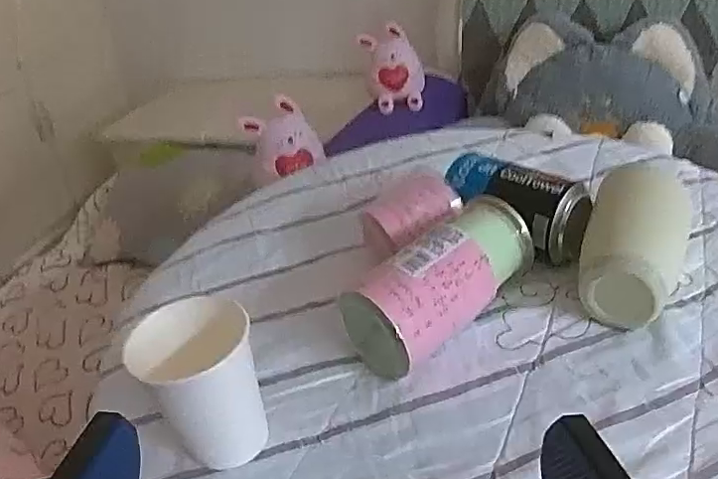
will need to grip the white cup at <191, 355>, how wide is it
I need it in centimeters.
about 5.6 cm
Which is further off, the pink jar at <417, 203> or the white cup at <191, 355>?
the pink jar
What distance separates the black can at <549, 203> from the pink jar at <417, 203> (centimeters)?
about 10.1 cm
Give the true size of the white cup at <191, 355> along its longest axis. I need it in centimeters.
about 10.0 cm
